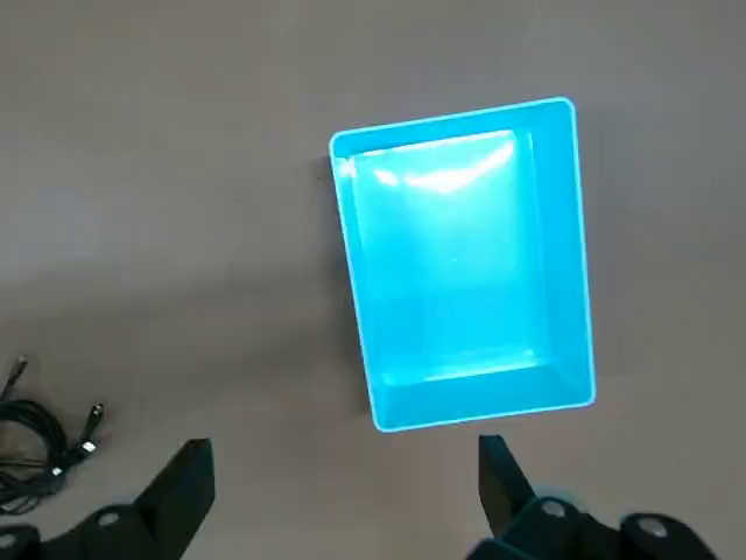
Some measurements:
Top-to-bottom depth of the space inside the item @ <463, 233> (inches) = 3.8
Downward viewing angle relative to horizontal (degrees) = 81
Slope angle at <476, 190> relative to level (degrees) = 0
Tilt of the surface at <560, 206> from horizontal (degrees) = 87
